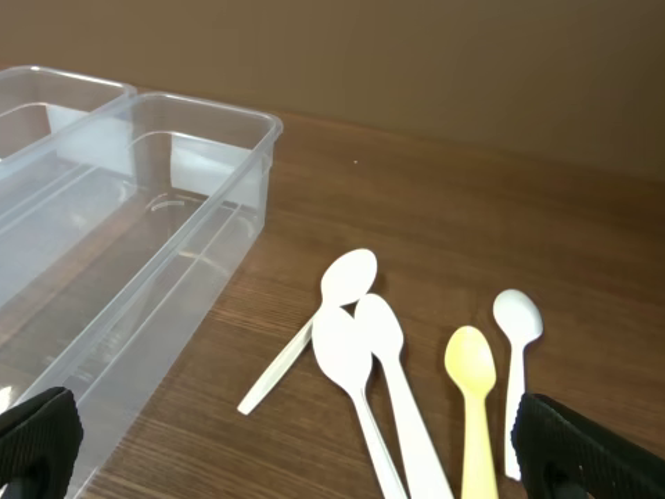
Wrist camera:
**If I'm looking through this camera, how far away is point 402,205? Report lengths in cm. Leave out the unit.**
46.8

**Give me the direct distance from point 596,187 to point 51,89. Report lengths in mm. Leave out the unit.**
593

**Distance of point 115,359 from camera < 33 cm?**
yes

